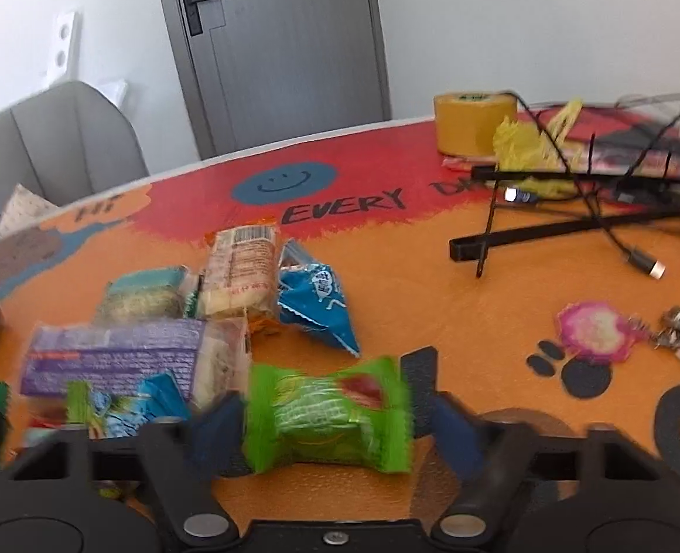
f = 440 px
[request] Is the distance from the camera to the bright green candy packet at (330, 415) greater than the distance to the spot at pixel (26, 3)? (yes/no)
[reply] No.
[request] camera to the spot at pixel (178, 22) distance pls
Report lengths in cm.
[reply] About 147.6 centimeters.
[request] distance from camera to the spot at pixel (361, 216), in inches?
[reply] Looks like 12.0 inches.
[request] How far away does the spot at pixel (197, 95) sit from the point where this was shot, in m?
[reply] About 1.662 meters from the camera.
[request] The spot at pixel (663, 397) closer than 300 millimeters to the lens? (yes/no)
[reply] Yes.
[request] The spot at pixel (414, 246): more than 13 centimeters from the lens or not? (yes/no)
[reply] Yes.
